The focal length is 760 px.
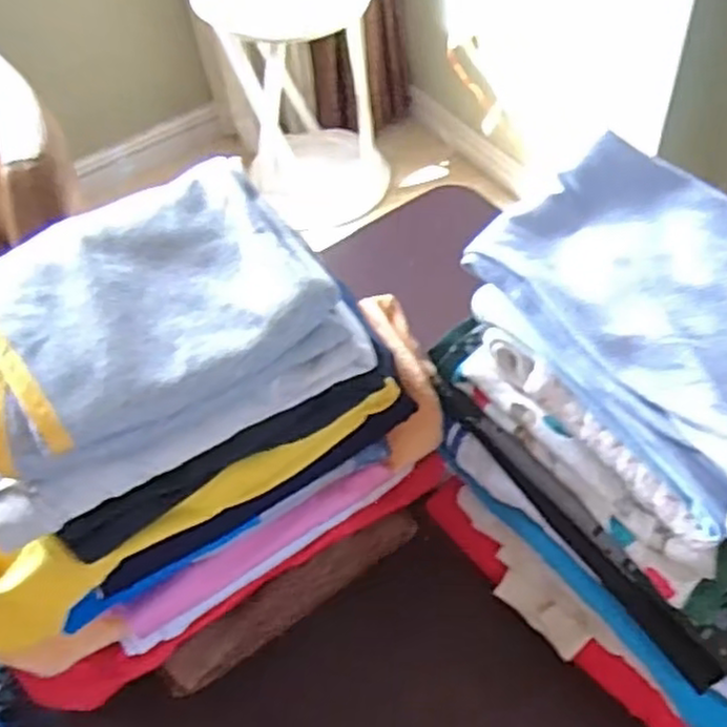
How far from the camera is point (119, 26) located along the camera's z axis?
2124 millimetres

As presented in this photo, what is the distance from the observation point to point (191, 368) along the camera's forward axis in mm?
410

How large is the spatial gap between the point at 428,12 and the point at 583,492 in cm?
200.0

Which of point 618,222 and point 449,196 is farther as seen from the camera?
point 449,196

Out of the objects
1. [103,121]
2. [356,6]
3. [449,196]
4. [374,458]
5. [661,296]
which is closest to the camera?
[661,296]

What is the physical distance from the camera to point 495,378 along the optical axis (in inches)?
20.06

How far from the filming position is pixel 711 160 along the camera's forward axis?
1671mm

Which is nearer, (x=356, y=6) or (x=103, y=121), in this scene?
(x=356, y=6)

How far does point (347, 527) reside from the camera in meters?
0.610

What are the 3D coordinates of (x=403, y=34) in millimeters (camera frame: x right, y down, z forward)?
(122, -965, 2256)

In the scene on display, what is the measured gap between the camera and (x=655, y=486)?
1.312 ft

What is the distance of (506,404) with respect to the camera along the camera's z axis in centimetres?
49.7

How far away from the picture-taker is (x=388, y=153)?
251.9 cm

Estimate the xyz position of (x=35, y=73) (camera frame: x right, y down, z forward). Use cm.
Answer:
(-85.0, -75.6, 210.4)

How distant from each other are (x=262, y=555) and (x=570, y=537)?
225 millimetres

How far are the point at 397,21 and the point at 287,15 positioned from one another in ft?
1.528

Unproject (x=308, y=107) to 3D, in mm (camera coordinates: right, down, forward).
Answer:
(-161, -766, 2332)

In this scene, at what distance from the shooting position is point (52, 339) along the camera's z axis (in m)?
0.410

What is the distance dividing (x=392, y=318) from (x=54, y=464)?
313mm

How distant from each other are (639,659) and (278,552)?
270 mm

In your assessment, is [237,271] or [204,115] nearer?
[237,271]

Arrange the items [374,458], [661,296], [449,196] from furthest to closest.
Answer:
[449,196]
[374,458]
[661,296]

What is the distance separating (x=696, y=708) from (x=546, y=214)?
0.331 metres
